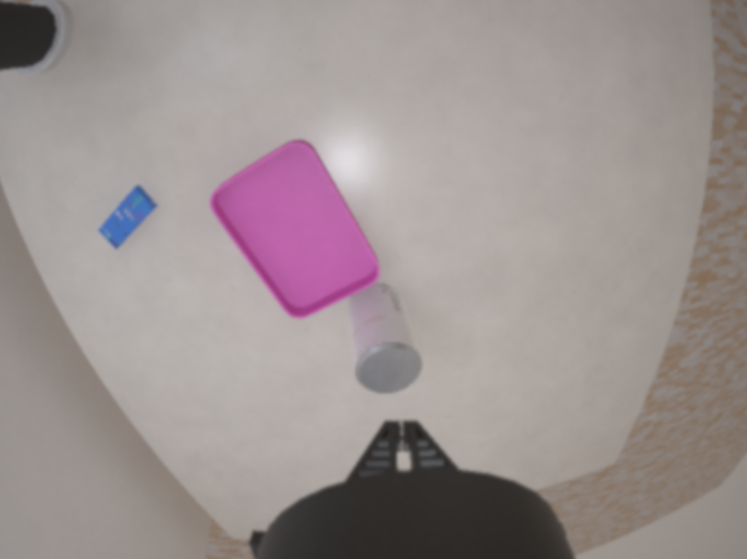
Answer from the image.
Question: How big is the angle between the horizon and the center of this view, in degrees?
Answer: 61°

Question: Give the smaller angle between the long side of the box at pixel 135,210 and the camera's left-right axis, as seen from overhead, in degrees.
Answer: 34°

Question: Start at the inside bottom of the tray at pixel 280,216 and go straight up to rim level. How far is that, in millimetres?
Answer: 20 mm

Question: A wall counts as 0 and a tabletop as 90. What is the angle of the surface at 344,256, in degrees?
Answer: 90°

